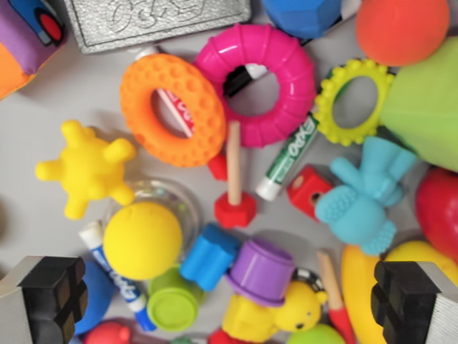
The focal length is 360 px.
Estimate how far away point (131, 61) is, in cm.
29.0
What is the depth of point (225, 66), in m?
0.26
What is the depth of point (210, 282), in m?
0.31
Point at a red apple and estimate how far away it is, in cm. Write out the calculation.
Position in the image: (438, 190)
Edge pixels: (436, 168), (436, 249)
Apparent size = 249 - 168 = 81 px
Physical size ~ 6.5 cm
Depth = focal length * physical size / apparent size = 360 * 6.5 / 81 = 28.9 cm
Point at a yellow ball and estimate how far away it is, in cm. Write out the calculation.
Position in the image: (144, 236)
Edge pixels: (104, 241), (182, 241)
Apparent size = 182 - 104 = 78 px
Physical size ~ 6.0 cm
Depth = focal length * physical size / apparent size = 360 * 6.0 / 78 = 27.7 cm
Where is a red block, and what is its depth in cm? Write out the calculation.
Position in the image: (309, 185)
Edge pixels: (299, 209), (322, 177)
Apparent size = sqrt((322 - 299)**2 + (209 - 177)**2) = 39 px
Physical size ~ 3.3 cm
Depth = focal length * physical size / apparent size = 360 * 3.3 / 39 = 30.5 cm
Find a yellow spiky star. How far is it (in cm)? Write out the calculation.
Position in the image: (88, 168)
Edge pixels: (49, 160), (133, 192)
Apparent size = sqrt((133 - 49)**2 + (192 - 160)**2) = 90 px
Physical size ~ 6.5 cm
Depth = focal length * physical size / apparent size = 360 * 6.5 / 90 = 26.0 cm
